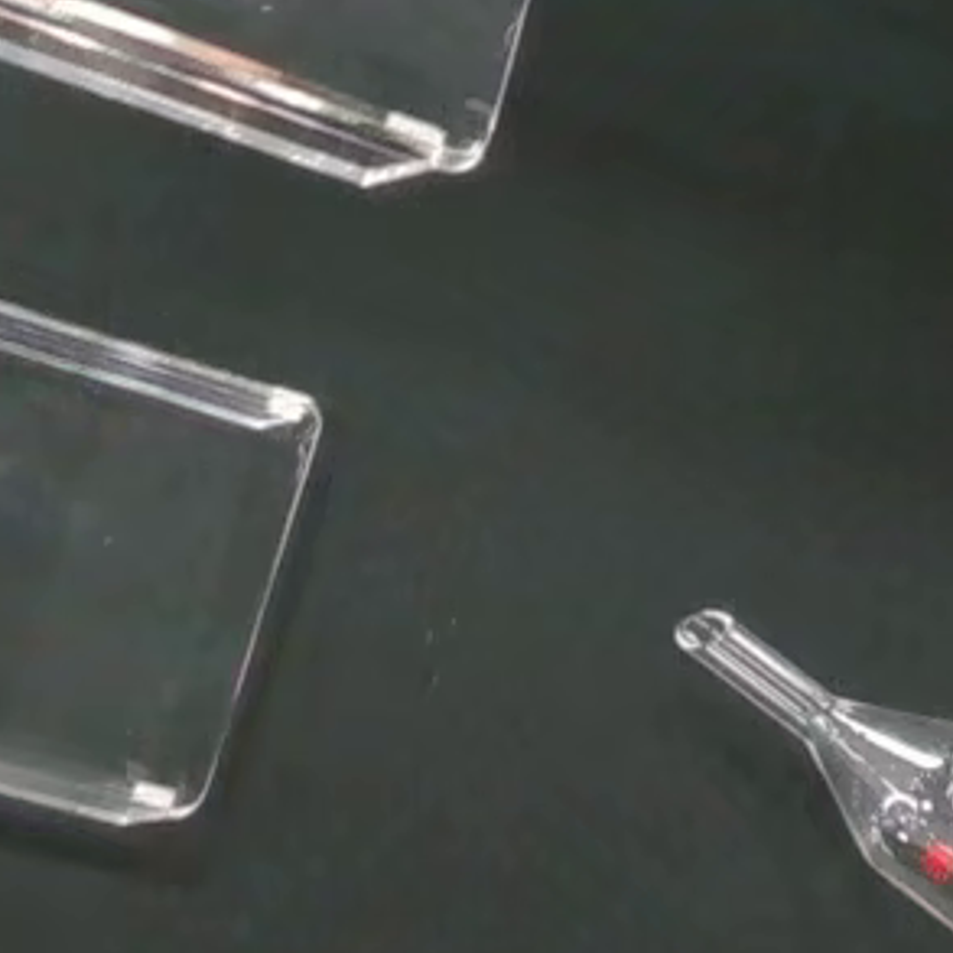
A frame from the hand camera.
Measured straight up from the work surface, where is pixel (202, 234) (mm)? Approximately 0 millimeters.
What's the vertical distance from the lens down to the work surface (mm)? Approximately 367 millimeters.
